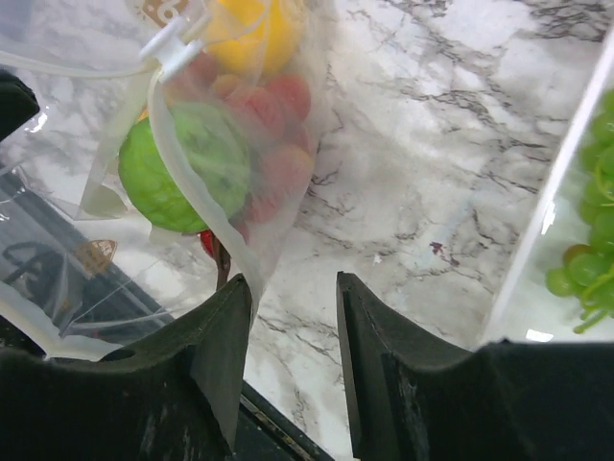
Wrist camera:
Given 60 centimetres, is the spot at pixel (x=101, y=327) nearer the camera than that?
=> Yep
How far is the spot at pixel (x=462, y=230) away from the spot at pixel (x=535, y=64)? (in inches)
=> Close to 4.6 inches.
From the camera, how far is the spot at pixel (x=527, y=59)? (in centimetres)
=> 24.4 centimetres, roughly.
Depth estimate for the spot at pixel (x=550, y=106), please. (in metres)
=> 0.242 metres or so.
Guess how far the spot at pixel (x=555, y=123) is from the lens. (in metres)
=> 0.241 metres.
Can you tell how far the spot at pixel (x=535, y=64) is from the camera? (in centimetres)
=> 24.3 centimetres from the camera.
